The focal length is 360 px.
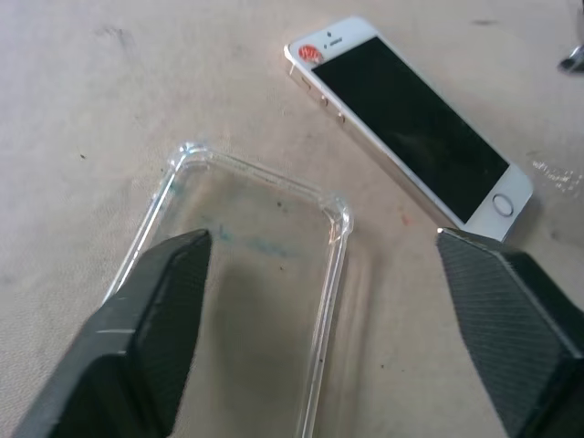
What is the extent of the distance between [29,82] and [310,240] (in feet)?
0.368

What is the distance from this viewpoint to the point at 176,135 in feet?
0.427

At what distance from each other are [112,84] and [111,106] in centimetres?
1.1

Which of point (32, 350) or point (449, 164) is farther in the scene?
point (449, 164)

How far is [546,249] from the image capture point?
164 mm

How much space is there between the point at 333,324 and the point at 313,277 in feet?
0.054

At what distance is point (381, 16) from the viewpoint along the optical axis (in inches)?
7.83

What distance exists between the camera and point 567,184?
7.34 inches

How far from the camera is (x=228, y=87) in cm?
14.9

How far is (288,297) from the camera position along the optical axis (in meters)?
0.117

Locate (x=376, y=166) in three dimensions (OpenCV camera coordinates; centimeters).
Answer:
(3.7, -2.4, 15.8)

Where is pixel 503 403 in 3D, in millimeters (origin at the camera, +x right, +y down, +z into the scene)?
(42, 36, 70)

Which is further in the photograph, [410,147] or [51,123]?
[410,147]

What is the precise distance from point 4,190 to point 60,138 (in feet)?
0.078

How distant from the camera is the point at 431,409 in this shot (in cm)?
11.3

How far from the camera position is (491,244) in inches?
3.19

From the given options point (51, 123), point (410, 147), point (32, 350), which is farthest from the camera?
point (410, 147)
